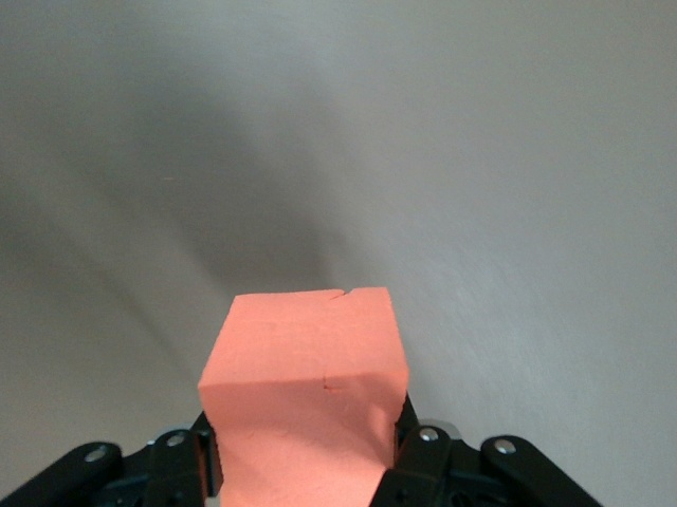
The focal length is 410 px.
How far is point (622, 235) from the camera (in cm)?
24.9
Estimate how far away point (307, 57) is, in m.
0.246
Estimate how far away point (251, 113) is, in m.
0.252
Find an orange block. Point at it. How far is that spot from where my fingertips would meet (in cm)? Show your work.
Where the fingertips would meet: pixel (314, 403), depth ≈ 16.4 cm
Orange block: pixel (302, 386), depth ≈ 11.7 cm
Ahead = object depth - fingertip depth = 11.7 - 16.4 = -4.7 cm
Right of the fingertips ≈ 0.0 cm
Down from the fingertips ≈ -2.2 cm
Total distance = √(ahead² + right² + down²) = √((-4.7)² + 0.0² + (-2.2)²) = 5.2 cm
